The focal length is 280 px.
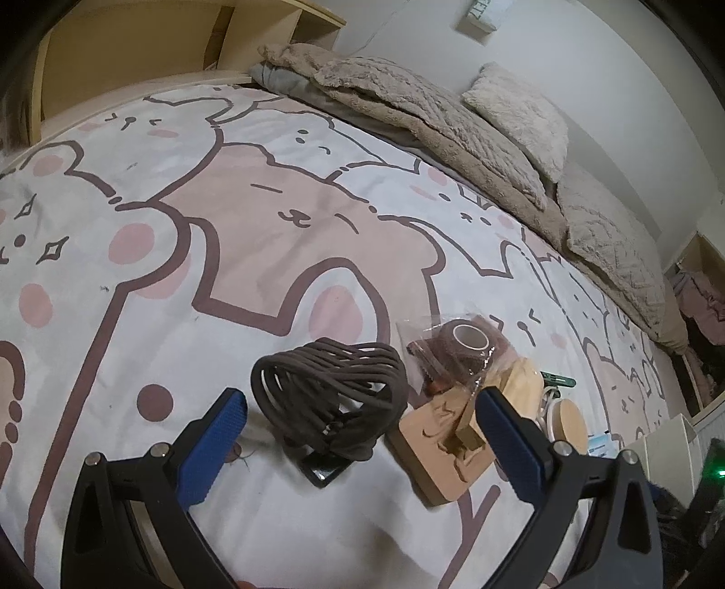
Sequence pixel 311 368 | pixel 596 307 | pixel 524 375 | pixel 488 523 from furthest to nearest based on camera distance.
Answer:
1. pixel 596 307
2. pixel 524 375
3. pixel 488 523
4. pixel 311 368

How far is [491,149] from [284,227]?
1.943 feet

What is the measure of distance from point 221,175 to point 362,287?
196mm

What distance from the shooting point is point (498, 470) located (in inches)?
6.46

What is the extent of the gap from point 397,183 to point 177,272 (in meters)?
0.349

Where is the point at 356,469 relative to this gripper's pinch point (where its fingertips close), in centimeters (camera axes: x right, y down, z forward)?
(-0.2, 5.4, 0.8)

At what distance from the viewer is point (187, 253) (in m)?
0.175

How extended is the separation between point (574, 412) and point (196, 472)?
1.021ft

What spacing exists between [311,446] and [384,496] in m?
0.058

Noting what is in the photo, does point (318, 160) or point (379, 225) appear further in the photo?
point (318, 160)

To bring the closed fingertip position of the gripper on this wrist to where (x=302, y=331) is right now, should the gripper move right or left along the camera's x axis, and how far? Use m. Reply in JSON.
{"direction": "left", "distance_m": 0.038}

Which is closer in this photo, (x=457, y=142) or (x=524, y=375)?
(x=524, y=375)

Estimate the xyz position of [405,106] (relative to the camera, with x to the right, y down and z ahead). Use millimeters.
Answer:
(104, -464, 503)

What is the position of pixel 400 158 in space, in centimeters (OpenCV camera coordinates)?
(7.9, -29.7, 48.2)

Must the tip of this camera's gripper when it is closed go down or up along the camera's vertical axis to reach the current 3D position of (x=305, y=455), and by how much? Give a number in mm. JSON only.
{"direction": "down", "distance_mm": 41}

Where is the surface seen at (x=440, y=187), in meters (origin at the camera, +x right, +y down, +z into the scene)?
(0.150, -0.231, 0.471)

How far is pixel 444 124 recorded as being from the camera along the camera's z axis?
525 millimetres

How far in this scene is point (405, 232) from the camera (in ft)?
1.044

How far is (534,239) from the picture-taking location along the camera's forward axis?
0.520m

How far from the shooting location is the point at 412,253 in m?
0.297

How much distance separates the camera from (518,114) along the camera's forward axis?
55.3 cm

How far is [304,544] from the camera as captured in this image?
99 millimetres

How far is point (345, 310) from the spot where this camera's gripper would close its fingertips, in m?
0.085

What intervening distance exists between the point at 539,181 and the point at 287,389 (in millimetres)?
826

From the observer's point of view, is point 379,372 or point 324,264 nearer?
point 379,372

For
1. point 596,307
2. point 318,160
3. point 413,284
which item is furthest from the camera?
point 596,307

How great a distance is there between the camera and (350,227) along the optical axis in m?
0.278
